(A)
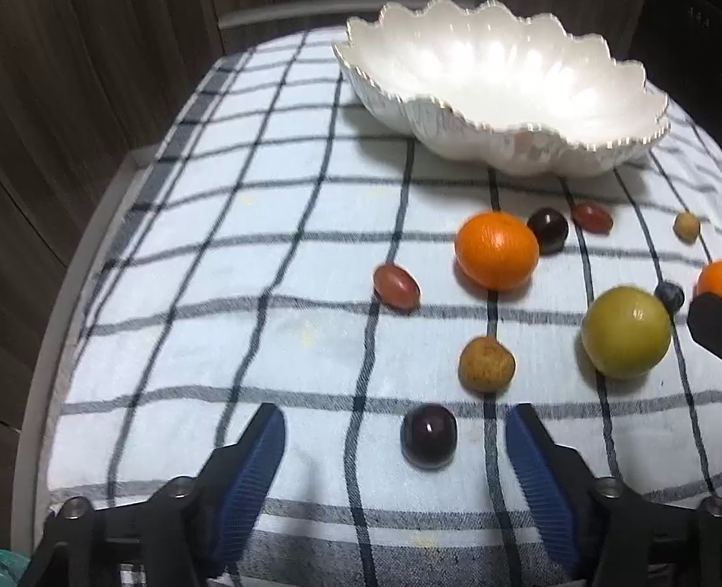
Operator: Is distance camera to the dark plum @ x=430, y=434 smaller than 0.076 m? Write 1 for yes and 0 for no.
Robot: 0
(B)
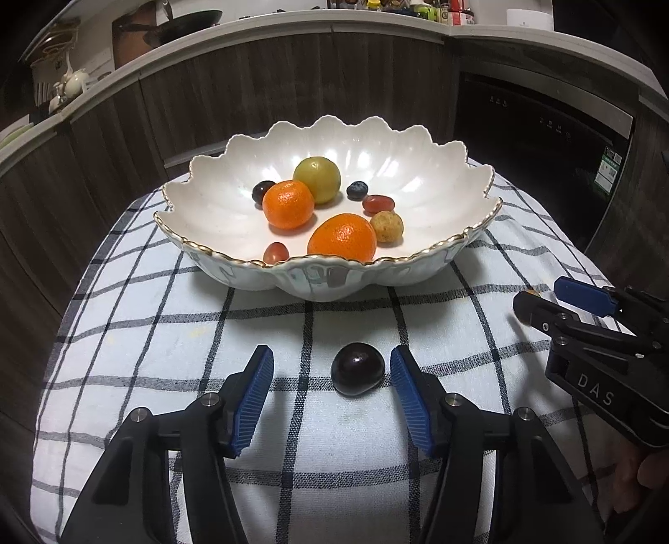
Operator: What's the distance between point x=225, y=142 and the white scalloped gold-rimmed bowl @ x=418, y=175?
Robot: Approx. 0.67 m
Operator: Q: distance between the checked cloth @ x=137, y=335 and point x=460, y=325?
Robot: Approx. 0.23 m
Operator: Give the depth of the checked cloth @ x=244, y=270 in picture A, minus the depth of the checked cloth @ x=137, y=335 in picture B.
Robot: 0.07 m
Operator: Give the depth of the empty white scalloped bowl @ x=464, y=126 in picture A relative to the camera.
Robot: Approx. 0.21 m
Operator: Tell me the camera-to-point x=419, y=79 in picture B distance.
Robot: Approx. 0.58 m
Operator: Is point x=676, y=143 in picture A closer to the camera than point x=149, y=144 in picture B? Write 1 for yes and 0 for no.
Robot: 1
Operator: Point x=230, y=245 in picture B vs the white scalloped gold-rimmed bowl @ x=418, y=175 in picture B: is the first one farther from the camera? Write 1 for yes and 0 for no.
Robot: 0
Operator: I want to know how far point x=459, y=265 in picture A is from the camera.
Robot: Approx. 0.22 m
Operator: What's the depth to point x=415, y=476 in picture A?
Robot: Approx. 0.16 m
